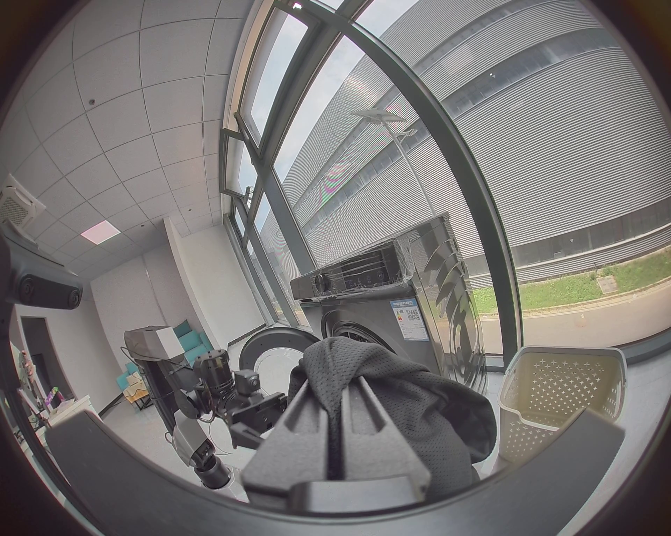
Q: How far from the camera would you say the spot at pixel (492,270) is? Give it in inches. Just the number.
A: 18.1
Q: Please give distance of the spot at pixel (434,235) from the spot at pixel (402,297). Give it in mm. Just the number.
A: 187
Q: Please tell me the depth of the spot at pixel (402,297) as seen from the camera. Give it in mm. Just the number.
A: 364
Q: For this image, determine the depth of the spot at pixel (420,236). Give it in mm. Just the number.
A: 380
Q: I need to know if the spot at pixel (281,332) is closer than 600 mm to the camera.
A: no
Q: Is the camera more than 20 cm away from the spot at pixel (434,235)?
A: yes
